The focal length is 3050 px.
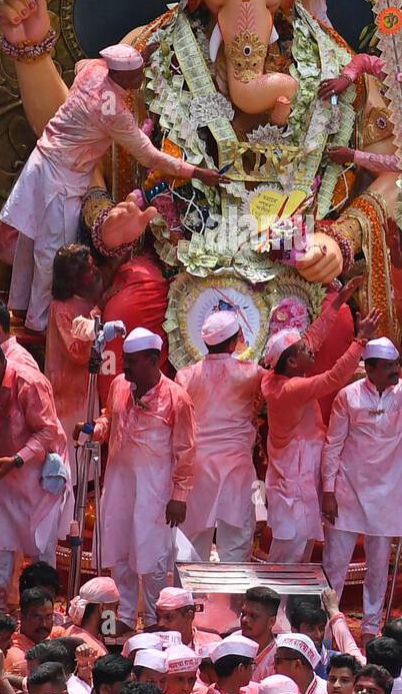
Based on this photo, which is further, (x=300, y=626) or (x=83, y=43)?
(x=83, y=43)

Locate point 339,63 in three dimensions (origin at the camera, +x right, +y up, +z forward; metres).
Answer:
(0.66, 1.35, 14.52)

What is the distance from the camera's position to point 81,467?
13.6 metres

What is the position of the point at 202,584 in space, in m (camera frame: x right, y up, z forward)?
(0.01, -1.01, 12.99)

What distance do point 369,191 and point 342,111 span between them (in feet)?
1.33

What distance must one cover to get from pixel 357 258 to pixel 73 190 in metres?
1.37

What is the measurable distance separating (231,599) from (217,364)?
112 cm

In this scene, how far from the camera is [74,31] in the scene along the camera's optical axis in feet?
48.1

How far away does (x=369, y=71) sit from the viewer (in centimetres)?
1452

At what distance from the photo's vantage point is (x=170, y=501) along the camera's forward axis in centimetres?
1311

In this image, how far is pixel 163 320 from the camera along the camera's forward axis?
1419 cm

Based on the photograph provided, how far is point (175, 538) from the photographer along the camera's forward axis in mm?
13378

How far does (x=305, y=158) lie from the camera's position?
14438mm

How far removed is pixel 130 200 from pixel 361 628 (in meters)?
2.28

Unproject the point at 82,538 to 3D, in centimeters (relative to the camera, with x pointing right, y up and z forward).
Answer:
(-53, -86, 1364)

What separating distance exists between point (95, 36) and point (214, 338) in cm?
207

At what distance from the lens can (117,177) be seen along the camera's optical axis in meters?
14.4

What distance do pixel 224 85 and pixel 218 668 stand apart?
3.88 metres

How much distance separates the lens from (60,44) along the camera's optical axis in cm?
1464
